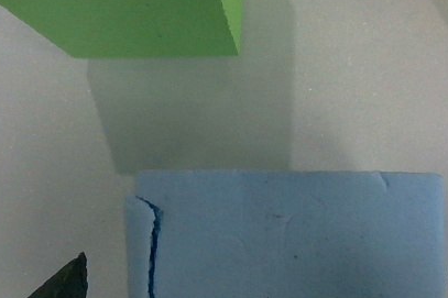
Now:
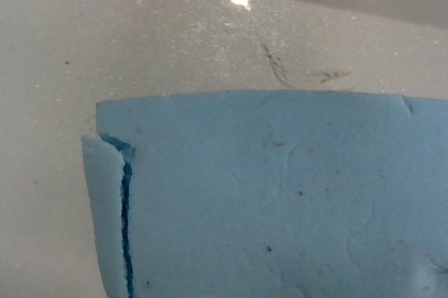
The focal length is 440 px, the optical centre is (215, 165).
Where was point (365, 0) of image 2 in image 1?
out of view
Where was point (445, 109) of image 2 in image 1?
moved
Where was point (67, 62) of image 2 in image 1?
out of view
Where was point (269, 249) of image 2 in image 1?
moved
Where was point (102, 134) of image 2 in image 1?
moved
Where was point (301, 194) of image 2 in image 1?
moved
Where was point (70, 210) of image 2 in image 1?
out of view
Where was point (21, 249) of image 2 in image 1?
out of view
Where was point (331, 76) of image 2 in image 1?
out of view
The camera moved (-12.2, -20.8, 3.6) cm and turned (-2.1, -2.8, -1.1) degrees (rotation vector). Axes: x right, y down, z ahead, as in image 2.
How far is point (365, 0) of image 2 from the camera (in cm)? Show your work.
In image 1: out of view, so can't triangulate
Depth by eye ≈ 15.7 cm
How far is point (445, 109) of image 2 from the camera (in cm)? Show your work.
In image 1: it moved, so can't triangulate
Depth by eye ≈ 6.3 cm
